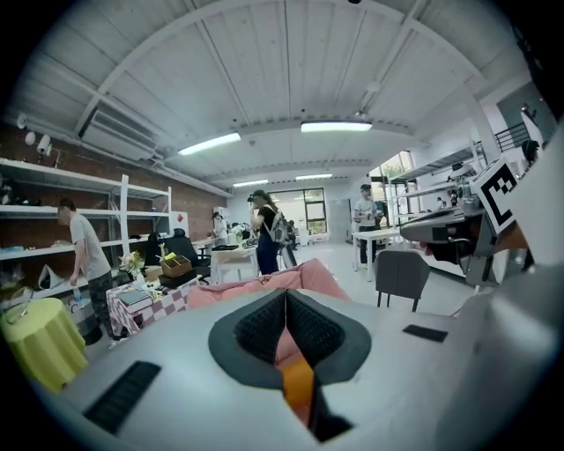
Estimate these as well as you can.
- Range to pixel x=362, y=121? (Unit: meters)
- 1.601 meters
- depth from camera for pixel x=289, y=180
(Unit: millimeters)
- 4875 millimeters
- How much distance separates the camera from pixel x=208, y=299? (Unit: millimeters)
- 407 millimeters
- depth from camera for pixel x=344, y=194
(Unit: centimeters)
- 498.4 centimeters
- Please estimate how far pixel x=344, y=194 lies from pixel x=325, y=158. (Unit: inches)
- 76.3 inches
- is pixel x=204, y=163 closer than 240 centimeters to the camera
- no
